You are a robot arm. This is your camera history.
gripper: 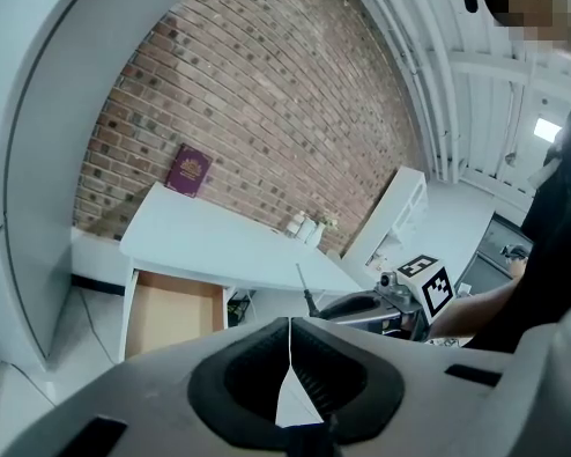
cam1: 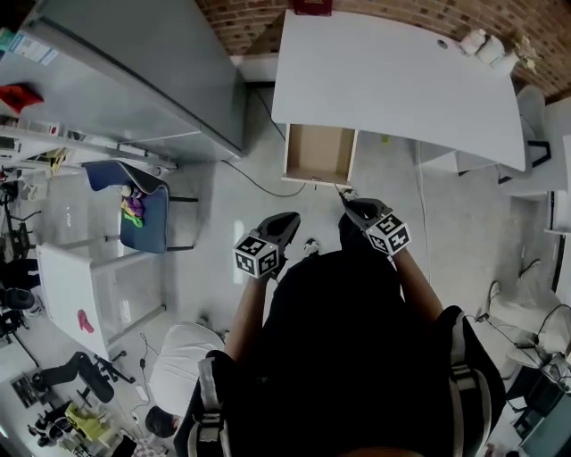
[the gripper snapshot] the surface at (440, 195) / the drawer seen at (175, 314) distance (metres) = 3.4
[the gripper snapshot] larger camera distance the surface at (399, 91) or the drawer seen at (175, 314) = surface at (399, 91)
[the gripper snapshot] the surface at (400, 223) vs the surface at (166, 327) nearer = surface at (166, 327)
